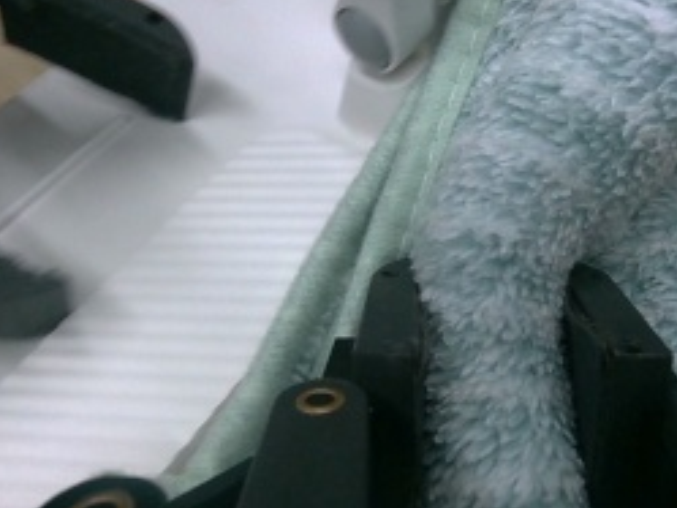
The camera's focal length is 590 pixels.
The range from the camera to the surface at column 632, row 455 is 6.5 centimeters.
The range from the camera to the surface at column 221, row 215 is 12.9 centimeters.
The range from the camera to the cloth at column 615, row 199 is 7.7 centimeters.
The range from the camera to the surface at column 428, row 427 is 7.1 centimeters.
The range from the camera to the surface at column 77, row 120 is 15.7 centimeters.
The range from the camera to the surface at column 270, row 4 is 16.6 centimeters.
